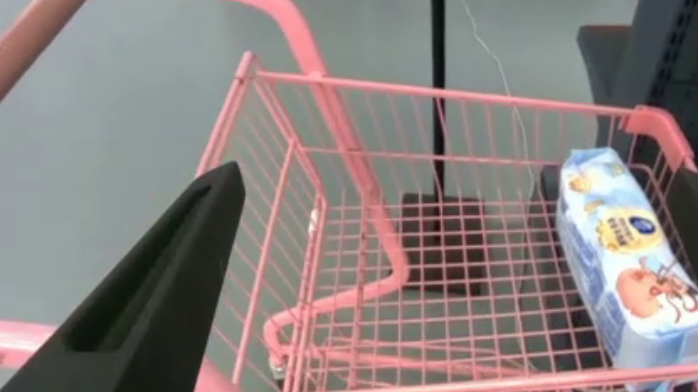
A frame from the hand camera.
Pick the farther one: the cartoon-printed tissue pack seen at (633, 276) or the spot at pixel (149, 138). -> the spot at pixel (149, 138)
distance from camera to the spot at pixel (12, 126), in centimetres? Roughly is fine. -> 168 cm
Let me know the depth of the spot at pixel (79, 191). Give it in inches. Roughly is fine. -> 59 in
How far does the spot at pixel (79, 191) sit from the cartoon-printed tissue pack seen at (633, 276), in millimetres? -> 1405 mm
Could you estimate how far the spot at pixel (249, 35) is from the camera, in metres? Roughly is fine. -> 1.95 m
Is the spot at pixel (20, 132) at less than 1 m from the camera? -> no
